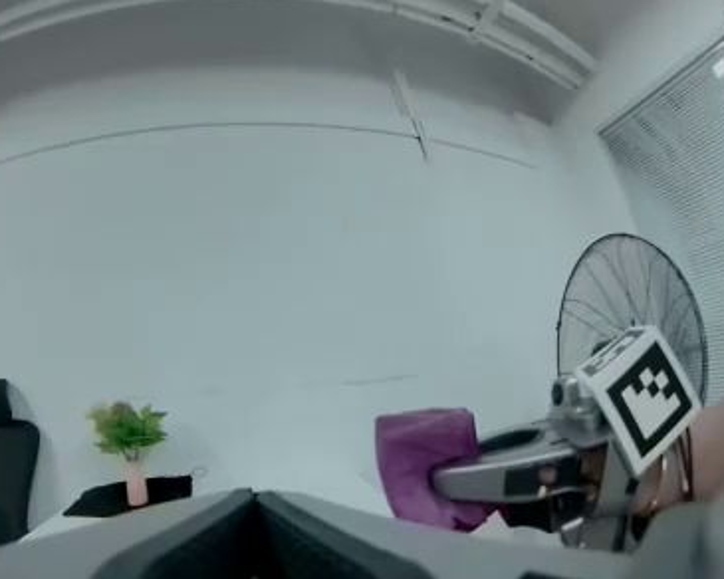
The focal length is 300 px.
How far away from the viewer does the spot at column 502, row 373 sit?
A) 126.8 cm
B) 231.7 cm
A) 126.8 cm
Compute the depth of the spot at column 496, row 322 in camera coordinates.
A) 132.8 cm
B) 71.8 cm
A) 132.8 cm
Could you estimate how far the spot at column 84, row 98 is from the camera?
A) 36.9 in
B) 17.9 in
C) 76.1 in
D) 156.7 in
A) 36.9 in
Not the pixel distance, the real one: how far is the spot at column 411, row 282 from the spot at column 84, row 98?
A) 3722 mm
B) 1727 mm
B) 1727 mm
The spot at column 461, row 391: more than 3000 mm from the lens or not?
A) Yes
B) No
B) No
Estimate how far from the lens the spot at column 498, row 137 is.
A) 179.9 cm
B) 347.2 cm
A) 179.9 cm
